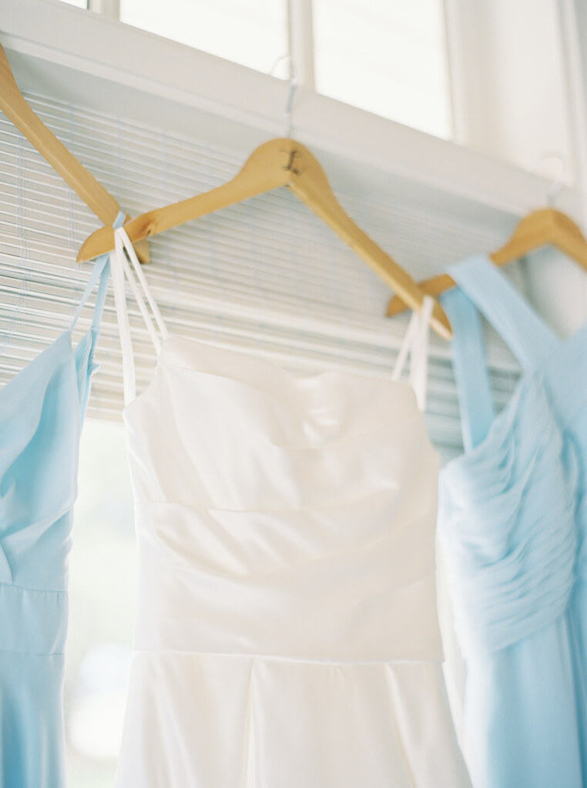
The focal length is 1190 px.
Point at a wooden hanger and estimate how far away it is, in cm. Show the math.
Pixel: (266, 178)
Endpoints: (99, 229), (444, 311)
Size in pixels = √((444 - 99)² + (311 - 229)²) = 355 px
True size ≈ 41.2 cm
Distance from the camera = focal length · true size / size in pixels = 1190 · 41.2 / 355 = 138.1 cm
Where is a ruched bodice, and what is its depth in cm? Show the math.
Pixel: (283, 512)
Endpoints: (151, 387), (437, 659)
Size in pixels = √((437 - 151)² + (659 - 387)²) = 395 px
True size ≈ 41.1 cm
Distance from the camera = focal length · true size / size in pixels = 1190 · 41.1 / 395 = 123.8 cm
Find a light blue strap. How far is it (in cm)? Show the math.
Pixel: (468, 368)
Endpoints: (456, 288), (480, 442)
Size in pixels = √((480 - 456)² + (442 - 288)²) = 156 px
True size ≈ 20.4 cm
Distance from the camera = focal length · true size / size in pixels = 1190 · 20.4 / 156 = 155.6 cm
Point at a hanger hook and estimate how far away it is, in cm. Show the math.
Pixel: (290, 93)
Endpoints: (287, 55), (289, 136)
Size in pixels = √((289 - 287)² + (136 - 55)²) = 81 px
True size ≈ 10.2 cm
Distance from the camera = focal length · true size / size in pixels = 1190 · 10.2 / 81 = 149.9 cm
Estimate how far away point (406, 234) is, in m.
1.624
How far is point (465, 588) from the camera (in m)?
1.437
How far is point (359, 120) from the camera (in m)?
1.540
